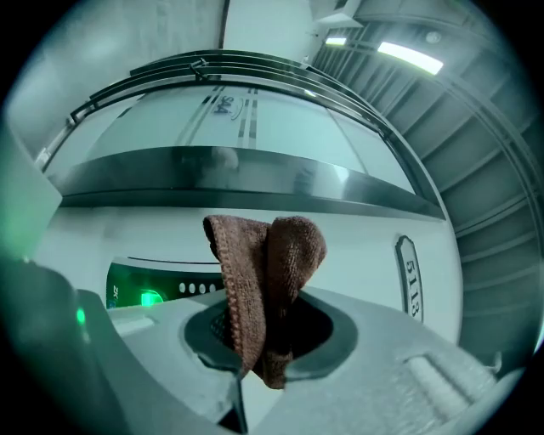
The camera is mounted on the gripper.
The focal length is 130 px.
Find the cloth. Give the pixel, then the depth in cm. (265,274), 8 cm
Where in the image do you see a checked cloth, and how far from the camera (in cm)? I can't tell, because I don't see any checked cloth.
